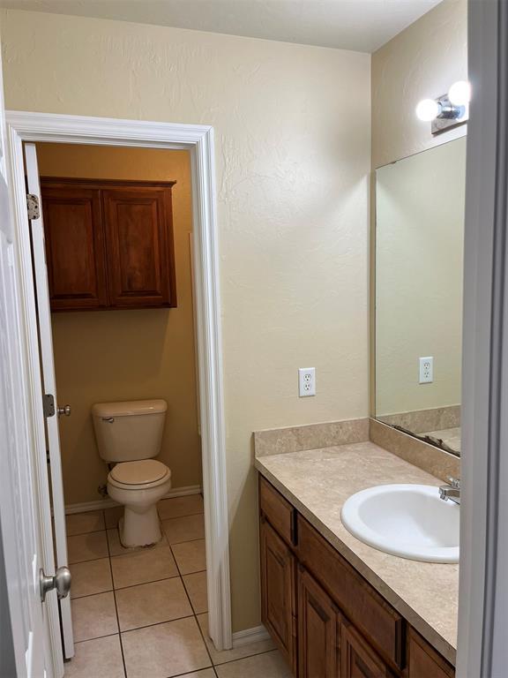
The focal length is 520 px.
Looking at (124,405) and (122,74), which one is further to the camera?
(124,405)

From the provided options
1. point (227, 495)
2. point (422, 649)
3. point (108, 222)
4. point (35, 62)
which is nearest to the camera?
point (422, 649)

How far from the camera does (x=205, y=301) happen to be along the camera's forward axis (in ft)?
6.73

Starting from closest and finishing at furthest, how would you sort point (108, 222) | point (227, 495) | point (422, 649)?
point (422, 649) → point (227, 495) → point (108, 222)

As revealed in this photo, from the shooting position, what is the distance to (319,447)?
2.28 meters

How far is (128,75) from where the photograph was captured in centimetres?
188

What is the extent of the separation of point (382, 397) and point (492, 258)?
1.81 m

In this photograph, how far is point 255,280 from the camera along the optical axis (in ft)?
6.95

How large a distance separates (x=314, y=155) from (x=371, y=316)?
73cm

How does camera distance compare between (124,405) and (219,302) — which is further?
(124,405)

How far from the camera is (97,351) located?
3441 millimetres

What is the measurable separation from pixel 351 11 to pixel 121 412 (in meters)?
2.50

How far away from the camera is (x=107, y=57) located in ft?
6.07

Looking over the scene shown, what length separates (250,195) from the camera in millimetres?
2068

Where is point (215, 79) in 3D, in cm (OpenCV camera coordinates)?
(-15, -98, 197)

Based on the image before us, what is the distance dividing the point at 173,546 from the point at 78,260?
1.82m

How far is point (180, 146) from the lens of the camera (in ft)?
6.55

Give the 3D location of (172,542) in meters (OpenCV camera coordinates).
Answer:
(-0.49, 1.23, 3.15)

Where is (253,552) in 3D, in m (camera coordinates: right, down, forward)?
(0.00, 0.93, 2.27)

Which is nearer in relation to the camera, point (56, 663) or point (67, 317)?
point (56, 663)

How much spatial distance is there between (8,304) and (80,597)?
7.66 feet

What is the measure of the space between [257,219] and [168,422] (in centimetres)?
200

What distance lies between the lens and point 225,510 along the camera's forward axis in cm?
218
